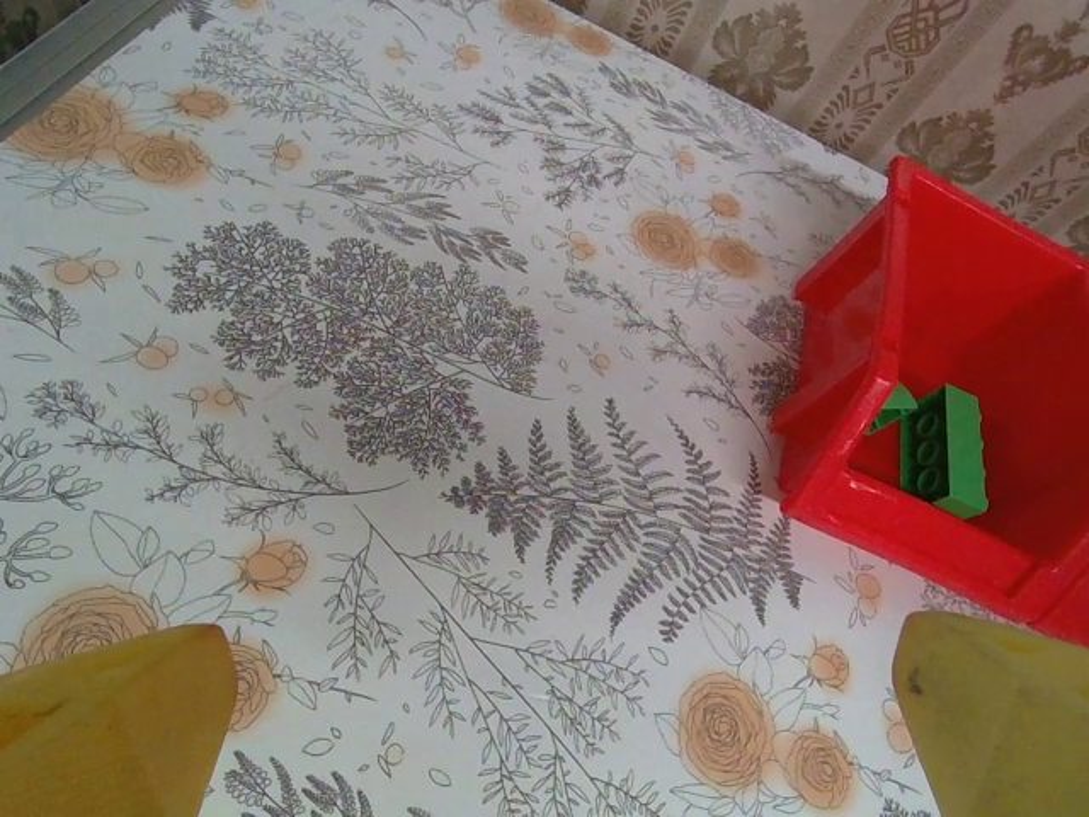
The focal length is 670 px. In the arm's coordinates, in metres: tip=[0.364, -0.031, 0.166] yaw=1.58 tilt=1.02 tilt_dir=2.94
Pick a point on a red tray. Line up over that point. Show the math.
Red tray: at (940, 293)
Spot straight below the gripper: (414, 734)
Gap right in the image ≈ 0.256 m
Gap up in the image ≈ 0.217 m
Image right, in the arm's axes = (cos(yaw), sin(yaw)) = (cos(1.58), sin(1.58)) = (-0.009, 1.000)
Image up, in the arm's axes = (-sin(yaw), cos(yaw)) = (-1.000, -0.009)
Move = gap right * image right + gap up * image up = 0.256 * (-0.009, 1.000) + 0.217 * (-1.000, -0.009) = (-0.219, 0.254) m
New position = tip + move = (0.364, -0.031) + (-0.219, 0.254) = (0.145, 0.223) m
Length of the move = sqrt((-0.219)^2 + 0.254^2) = 0.335 m
Lined up already (within 0.02 m)? 0.335 >= 0.02, so no
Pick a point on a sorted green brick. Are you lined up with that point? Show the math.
Sorted green brick: at (902, 407)
Spot straight below the gripper: (414, 734)
Gap right in the image ≈ 0.206 m
Gap up in the image ≈ 0.137 m
Image right, in the arm's axes = (cos(yaw), sin(yaw)) = (cos(1.58), sin(1.58)) = (-0.009, 1.000)
Image up, in the arm's axes = (-sin(yaw), cos(yaw)) = (-1.000, -0.009)
Move = gap right * image right + gap up * image up = 0.206 * (-0.009, 1.000) + 0.137 * (-1.000, -0.009) = (-0.139, 0.205) m
New position = tip + move = (0.364, -0.031) + (-0.139, 0.205) = (0.225, 0.174) m
Length of the move = sqrt((-0.139)^2 + 0.205^2) = 0.248 m
Lined up (within 0.02 m)? 0.248 >= 0.02, so no
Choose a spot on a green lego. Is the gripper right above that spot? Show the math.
Green lego: at (943, 472)
Spot straight below the gripper: (414, 734)
Gap right in the image ≈ 0.225 m
Gap up in the image ≈ 0.109 m
Image right, in the arm's axes = (cos(yaw), sin(yaw)) = (cos(1.58), sin(1.58)) = (-0.009, 1.000)
Image up, in the arm's axes = (-sin(yaw), cos(yaw)) = (-1.000, -0.009)
Move = gap right * image right + gap up * image up = 0.225 * (-0.009, 1.000) + 0.109 * (-1.000, -0.009) = (-0.111, 0.224) m
New position = tip + move = (0.364, -0.031) + (-0.111, 0.224) = (0.253, 0.193) m
Length of the move = sqrt((-0.111)^2 + 0.224^2) = 0.250 m
Lined up (within 0.02 m)? 0.250 >= 0.02, so no
